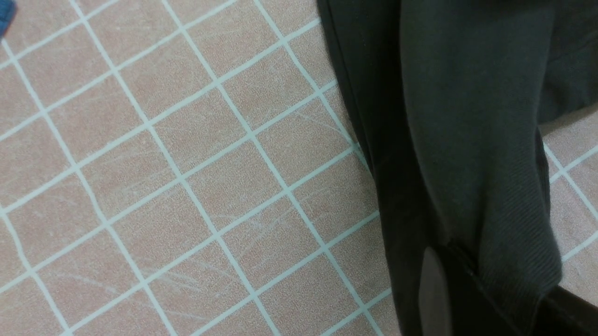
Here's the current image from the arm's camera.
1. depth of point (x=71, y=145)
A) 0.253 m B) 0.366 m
A
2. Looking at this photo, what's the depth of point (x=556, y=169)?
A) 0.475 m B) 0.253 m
B
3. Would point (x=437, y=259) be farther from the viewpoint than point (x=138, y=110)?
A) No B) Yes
A
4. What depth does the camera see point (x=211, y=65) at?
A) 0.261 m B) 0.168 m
A
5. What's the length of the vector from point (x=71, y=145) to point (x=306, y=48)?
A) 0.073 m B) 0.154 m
B
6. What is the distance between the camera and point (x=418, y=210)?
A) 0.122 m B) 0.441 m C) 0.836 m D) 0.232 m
D
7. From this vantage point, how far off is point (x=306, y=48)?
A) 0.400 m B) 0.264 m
B
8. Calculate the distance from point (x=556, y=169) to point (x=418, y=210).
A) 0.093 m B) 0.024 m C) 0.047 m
A
